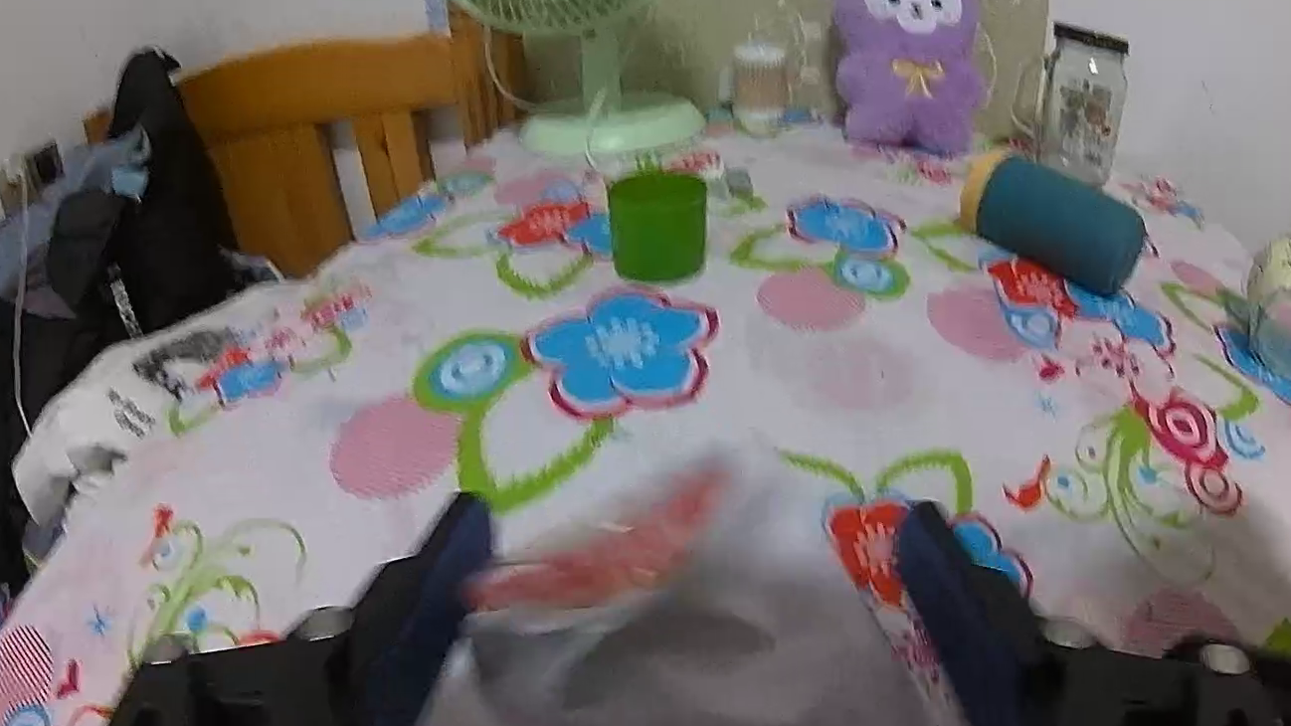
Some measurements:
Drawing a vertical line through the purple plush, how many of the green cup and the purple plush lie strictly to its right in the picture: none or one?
none
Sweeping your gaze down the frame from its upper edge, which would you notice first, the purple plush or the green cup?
the purple plush
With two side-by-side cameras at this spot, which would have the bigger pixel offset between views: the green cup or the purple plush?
the green cup
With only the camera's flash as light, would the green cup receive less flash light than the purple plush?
no
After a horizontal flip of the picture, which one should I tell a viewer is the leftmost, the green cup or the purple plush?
the purple plush
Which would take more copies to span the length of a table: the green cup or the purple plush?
the green cup
